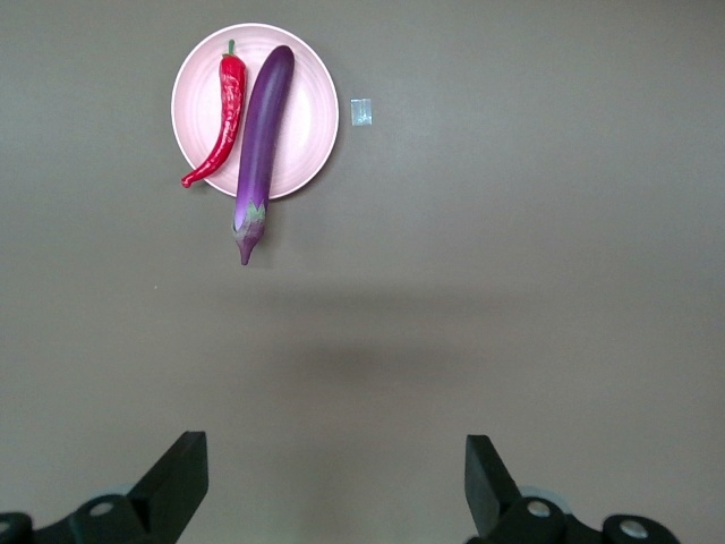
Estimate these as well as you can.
Can you tell how far the eggplant at (261, 143) is from the camera?
=> approx. 495 mm
distance from camera to the chili at (227, 119)?
=> approx. 510 mm
Please report the distance between the lens and the pink plate at (307, 81).
=> approx. 515 mm
In this image, is the point at (553, 261) over 700 mm away from the camera? True or false?
=> false
Is the point at (555, 119) nearer the camera than the point at (620, 490), or is it the reverse?
=> the point at (555, 119)
